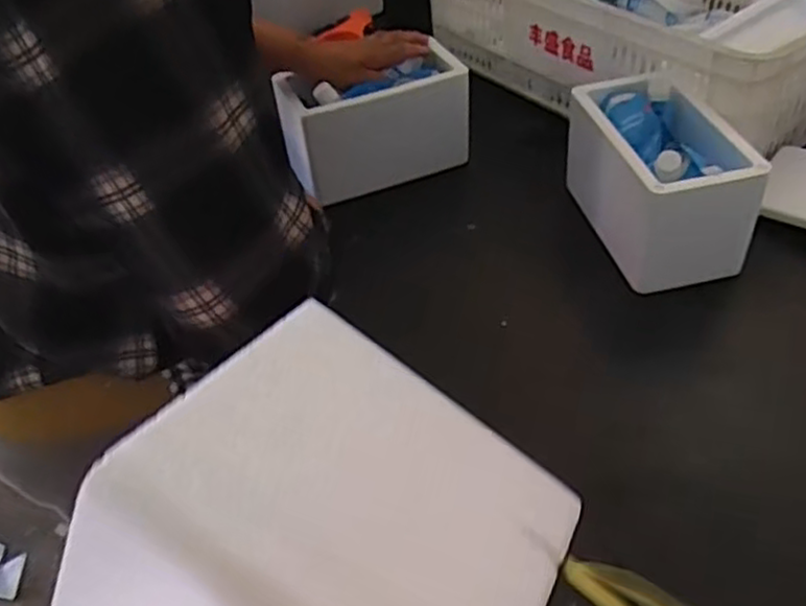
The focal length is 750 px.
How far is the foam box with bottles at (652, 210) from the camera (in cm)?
82.6
